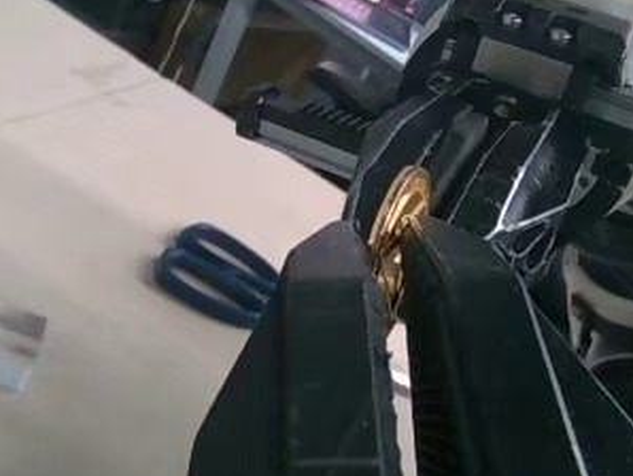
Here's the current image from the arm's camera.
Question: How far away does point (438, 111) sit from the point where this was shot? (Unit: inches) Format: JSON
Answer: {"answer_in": 6.8}

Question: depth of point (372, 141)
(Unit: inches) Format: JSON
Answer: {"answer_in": 6.4}

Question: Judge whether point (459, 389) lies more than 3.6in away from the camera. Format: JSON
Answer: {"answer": false}

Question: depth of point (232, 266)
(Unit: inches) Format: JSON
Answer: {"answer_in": 18.1}

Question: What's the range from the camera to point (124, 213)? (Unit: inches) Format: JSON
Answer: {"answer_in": 18.3}

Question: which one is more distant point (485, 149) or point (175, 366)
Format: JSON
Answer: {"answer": "point (175, 366)"}

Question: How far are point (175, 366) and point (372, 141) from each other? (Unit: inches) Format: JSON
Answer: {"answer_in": 9.4}

